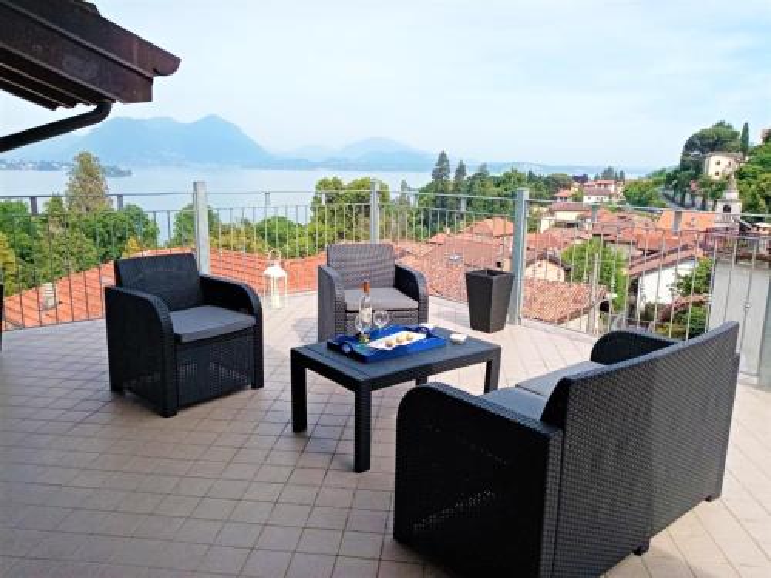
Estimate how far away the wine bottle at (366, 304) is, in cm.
334.7
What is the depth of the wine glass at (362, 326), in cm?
333.8
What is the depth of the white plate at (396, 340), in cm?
321.9
